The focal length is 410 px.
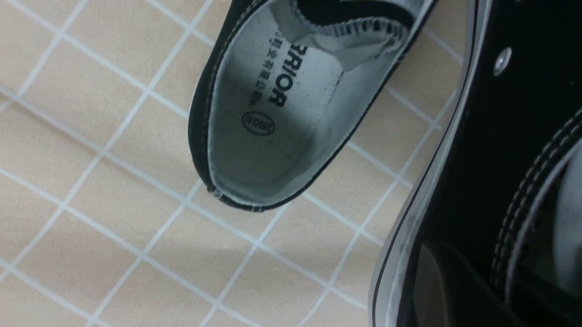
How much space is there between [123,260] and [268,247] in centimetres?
7.9

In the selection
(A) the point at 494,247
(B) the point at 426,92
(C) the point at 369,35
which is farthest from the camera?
(B) the point at 426,92

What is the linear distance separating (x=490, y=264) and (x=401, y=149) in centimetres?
15.2

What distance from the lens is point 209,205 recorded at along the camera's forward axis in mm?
228

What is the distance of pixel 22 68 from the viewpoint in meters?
0.203

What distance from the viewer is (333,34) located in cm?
16.7

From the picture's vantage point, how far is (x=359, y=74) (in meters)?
0.186

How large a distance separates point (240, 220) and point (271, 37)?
100mm

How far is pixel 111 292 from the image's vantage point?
223mm

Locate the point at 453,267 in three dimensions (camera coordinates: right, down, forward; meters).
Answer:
(0.037, 0.023, 0.095)

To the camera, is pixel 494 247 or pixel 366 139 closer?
pixel 494 247

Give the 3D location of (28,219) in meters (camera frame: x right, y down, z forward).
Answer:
(-0.135, 0.026, 0.211)

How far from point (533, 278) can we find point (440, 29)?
18.7cm

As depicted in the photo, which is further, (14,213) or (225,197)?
(14,213)

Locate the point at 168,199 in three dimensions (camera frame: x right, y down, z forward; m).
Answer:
(-0.068, 0.017, 0.223)

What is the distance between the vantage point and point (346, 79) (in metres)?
0.204

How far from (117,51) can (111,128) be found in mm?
40

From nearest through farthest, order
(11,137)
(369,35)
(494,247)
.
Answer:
1. (494,247)
2. (369,35)
3. (11,137)

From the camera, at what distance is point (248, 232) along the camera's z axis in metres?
0.234

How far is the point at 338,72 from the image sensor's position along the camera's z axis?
0.219 m

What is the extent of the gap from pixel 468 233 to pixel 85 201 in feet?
0.617

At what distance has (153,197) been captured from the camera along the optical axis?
0.222m

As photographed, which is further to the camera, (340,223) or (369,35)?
(340,223)
